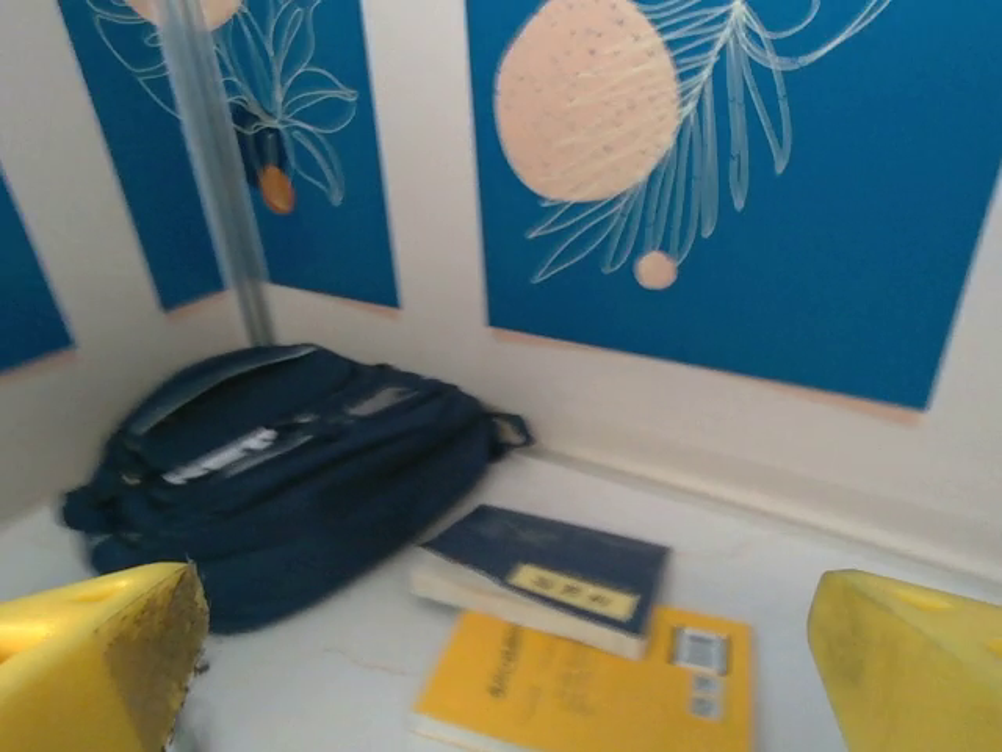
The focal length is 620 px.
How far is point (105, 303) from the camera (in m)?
0.729
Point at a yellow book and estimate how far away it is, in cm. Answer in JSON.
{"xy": [509, 688], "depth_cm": 41.5}
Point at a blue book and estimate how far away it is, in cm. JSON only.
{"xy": [537, 572], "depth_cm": 48.8}
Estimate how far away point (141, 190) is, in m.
0.739
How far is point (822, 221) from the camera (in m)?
0.468
